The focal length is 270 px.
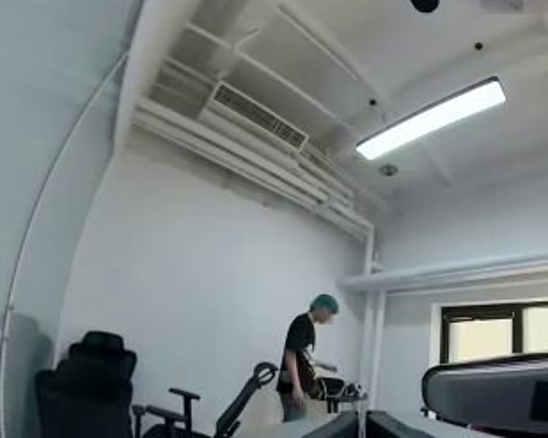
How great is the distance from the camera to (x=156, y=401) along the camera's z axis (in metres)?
1.925

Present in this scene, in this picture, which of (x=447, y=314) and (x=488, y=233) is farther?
(x=447, y=314)

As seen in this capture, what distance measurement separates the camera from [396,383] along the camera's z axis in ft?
8.088

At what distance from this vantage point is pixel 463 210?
2541 millimetres

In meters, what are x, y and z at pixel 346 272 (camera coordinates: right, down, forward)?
(0.949, 0.697, 3.434)

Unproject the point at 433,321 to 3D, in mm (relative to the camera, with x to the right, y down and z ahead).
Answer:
(1764, 1129, 2481)

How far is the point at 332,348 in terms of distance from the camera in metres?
2.876

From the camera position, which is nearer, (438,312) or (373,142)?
(373,142)

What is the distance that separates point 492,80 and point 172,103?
2567mm

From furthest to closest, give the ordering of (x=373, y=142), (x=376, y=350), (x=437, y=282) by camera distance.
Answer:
(x=376, y=350) → (x=437, y=282) → (x=373, y=142)

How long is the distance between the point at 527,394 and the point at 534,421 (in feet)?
0.045

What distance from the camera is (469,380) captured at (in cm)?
9.2

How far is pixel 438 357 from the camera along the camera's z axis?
2.311 meters

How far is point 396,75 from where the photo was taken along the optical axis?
209.6 cm

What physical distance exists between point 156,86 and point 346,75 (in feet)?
5.397

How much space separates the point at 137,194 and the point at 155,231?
0.359 m

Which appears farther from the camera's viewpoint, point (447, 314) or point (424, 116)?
point (447, 314)

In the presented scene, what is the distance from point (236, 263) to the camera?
269.9 cm

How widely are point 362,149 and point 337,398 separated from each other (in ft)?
7.234

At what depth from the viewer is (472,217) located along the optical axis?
2.416 metres

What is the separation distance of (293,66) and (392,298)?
9.140ft

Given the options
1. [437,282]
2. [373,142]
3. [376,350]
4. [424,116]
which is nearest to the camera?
[424,116]

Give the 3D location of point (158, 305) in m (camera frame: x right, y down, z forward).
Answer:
(-0.992, 0.680, 2.215)
